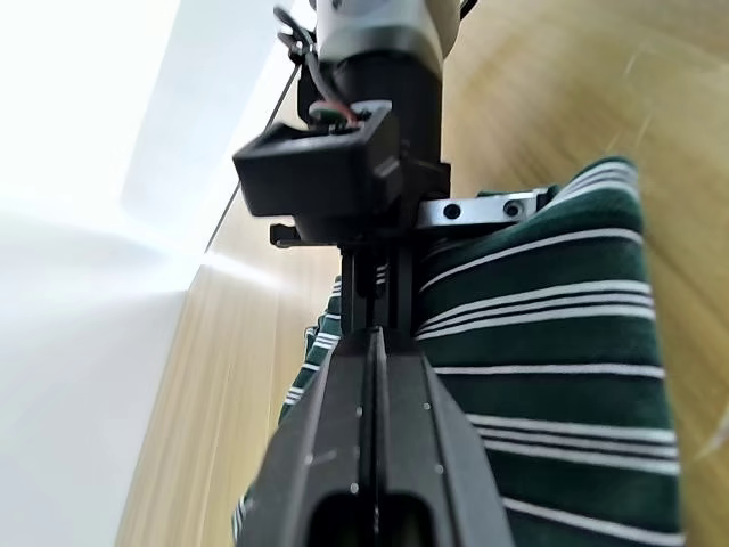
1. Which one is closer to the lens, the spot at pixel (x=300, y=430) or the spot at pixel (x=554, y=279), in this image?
The spot at pixel (x=300, y=430)
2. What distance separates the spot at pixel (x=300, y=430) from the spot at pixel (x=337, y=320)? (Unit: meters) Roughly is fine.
0.14 meters
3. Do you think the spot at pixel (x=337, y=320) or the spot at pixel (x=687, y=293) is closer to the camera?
The spot at pixel (x=687, y=293)
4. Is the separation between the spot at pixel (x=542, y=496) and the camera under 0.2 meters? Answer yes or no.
Yes
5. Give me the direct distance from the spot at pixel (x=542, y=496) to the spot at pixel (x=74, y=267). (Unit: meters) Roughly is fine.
0.88 meters
